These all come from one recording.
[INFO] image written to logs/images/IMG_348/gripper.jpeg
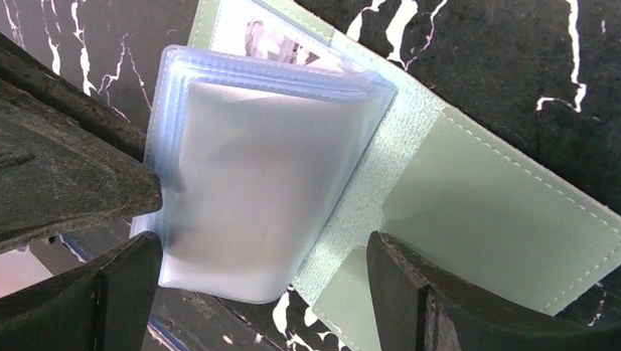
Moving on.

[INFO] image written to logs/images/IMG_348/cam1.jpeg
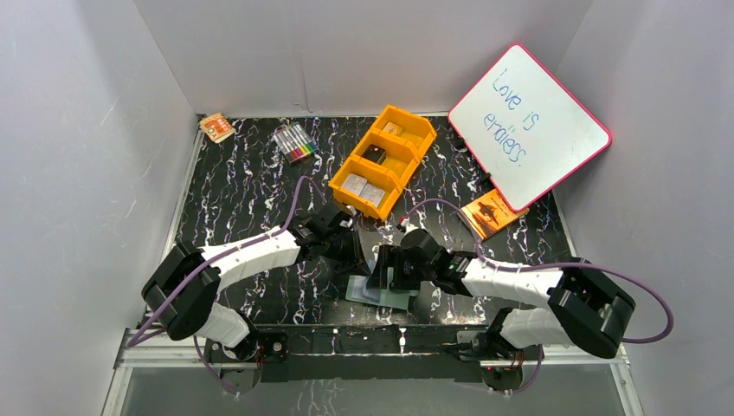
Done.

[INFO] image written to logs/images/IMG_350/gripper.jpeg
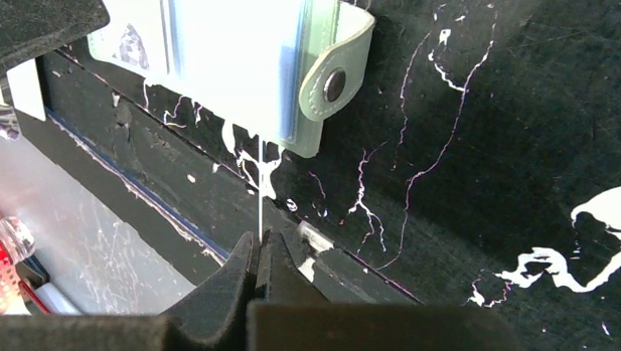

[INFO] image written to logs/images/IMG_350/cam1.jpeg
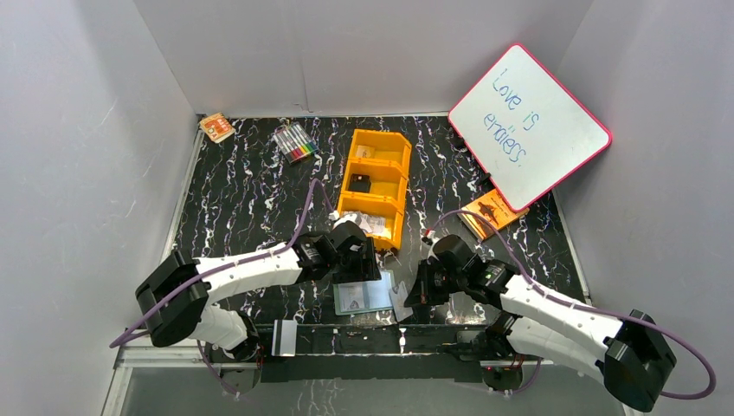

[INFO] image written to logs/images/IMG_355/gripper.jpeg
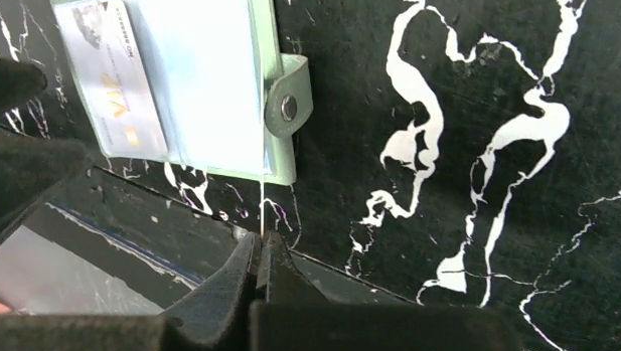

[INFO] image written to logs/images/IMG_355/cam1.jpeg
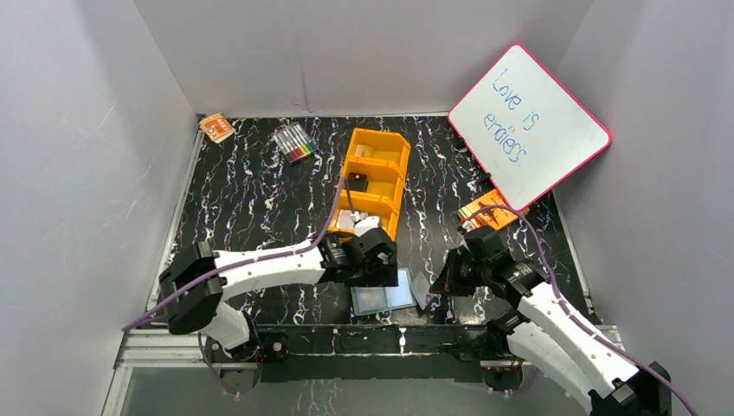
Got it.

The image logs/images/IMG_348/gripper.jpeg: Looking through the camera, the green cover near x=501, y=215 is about 127 mm away.
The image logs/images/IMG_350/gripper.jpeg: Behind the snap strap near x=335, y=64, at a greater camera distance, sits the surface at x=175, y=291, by 220 mm.
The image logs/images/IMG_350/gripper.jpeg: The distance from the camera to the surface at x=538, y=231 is 142 mm.
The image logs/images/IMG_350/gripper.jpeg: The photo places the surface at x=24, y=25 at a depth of 112 mm.
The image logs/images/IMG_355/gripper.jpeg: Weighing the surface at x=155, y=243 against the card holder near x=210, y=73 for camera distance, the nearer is the card holder near x=210, y=73.
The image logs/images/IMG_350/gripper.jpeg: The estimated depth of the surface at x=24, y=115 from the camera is 383 mm.
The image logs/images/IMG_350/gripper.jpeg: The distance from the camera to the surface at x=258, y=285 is 97 mm.
